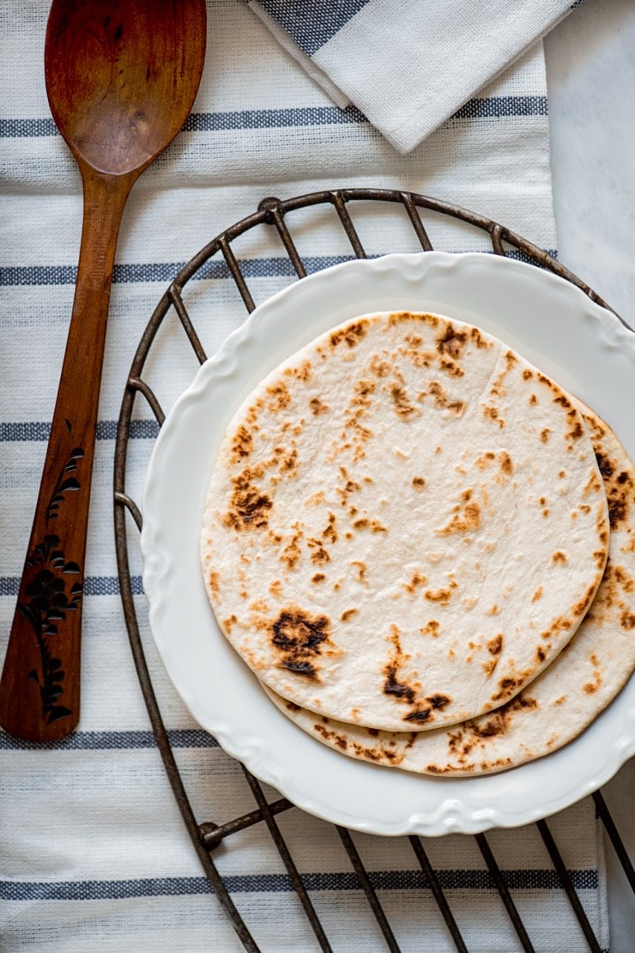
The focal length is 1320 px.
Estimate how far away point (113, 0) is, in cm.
57.5
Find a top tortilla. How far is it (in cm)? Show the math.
Position in the image: (403, 523)
Endpoints: (318, 712), (489, 335)
Apparent span = √((489 − 318)² + (712 − 335)²) = 414 px
True span ≈ 17.0 cm
Depth = focal length × true span / apparent span = 1320 × 17.0 / 414 = 54.2 cm
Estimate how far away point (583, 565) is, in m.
0.54
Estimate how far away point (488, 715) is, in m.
0.54
